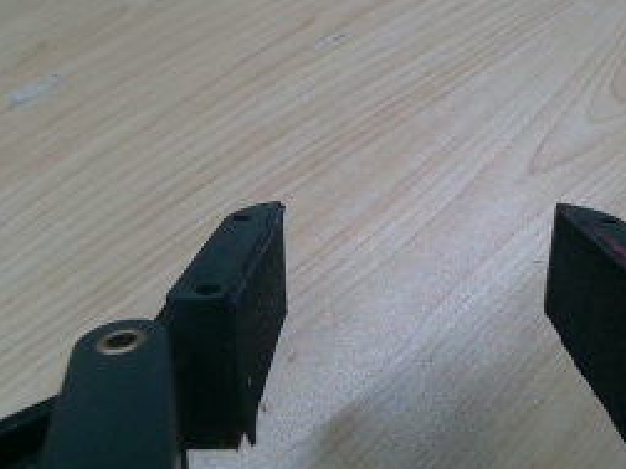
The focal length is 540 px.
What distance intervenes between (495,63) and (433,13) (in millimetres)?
46

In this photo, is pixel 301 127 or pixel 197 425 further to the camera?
pixel 301 127

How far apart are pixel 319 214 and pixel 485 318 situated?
0.06 meters

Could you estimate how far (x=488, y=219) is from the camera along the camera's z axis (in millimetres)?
148

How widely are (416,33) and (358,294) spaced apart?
127 millimetres

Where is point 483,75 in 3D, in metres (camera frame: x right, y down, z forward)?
(0.062, -0.058, 0.190)

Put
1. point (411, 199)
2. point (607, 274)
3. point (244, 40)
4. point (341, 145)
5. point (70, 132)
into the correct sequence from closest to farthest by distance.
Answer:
1. point (607, 274)
2. point (411, 199)
3. point (341, 145)
4. point (70, 132)
5. point (244, 40)

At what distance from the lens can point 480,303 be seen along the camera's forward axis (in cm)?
13.2

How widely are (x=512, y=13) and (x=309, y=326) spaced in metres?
0.16

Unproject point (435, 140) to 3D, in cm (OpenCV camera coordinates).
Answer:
(4.0, -3.1, 17.3)

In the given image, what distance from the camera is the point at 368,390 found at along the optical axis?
0.12 m

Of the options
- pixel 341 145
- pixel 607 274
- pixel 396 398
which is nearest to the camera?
pixel 607 274

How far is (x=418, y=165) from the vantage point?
0.17 metres

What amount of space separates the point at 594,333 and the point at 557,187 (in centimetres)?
8.0

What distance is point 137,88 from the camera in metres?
0.22

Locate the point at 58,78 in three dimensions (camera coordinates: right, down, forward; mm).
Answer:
(-109, -68, 240)

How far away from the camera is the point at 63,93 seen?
232 millimetres

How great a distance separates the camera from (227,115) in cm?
20.2

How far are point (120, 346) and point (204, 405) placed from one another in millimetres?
14

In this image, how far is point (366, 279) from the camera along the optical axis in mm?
143

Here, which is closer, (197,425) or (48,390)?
(197,425)

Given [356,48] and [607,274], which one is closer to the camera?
[607,274]

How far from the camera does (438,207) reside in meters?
0.15
